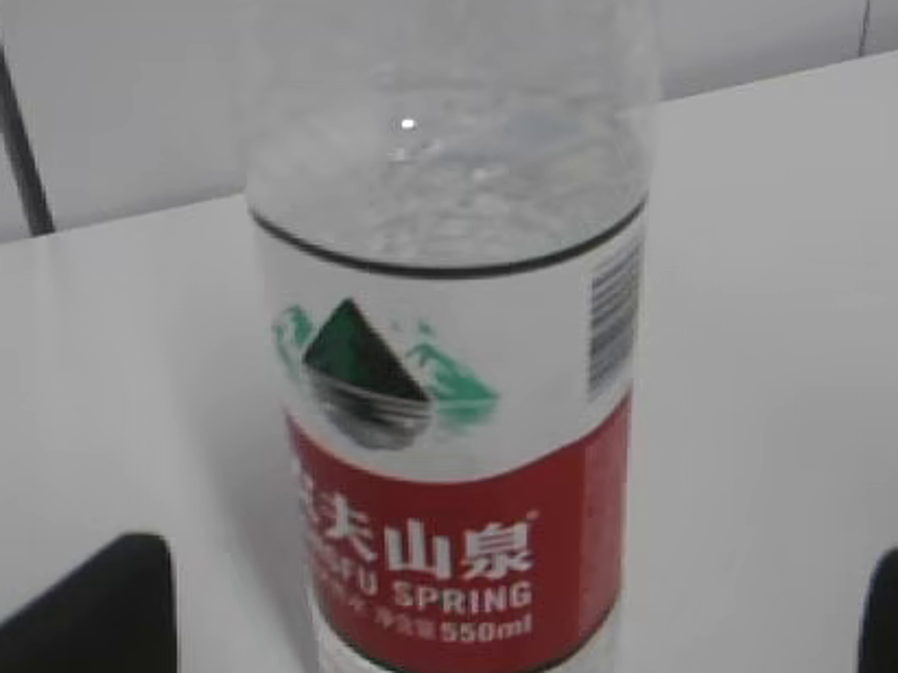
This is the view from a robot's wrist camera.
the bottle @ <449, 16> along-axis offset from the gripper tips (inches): 13.6
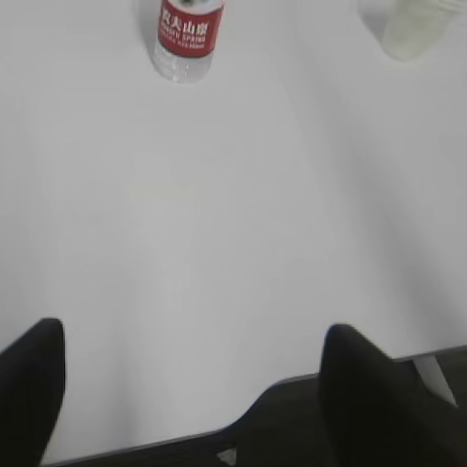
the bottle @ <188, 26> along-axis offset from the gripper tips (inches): 15.2
